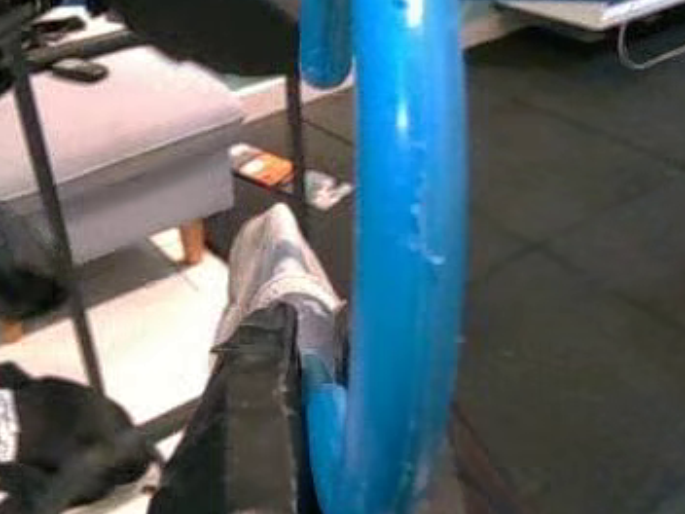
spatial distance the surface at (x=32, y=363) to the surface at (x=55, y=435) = 8.7 inches.
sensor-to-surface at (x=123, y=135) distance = 44.1 inches.
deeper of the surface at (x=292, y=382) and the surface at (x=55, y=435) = The surface at (x=55, y=435).
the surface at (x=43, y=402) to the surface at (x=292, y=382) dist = 44.0 inches.
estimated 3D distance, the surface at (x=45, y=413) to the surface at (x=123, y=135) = 16.5 inches.
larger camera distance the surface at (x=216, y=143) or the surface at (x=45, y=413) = The surface at (x=216, y=143).
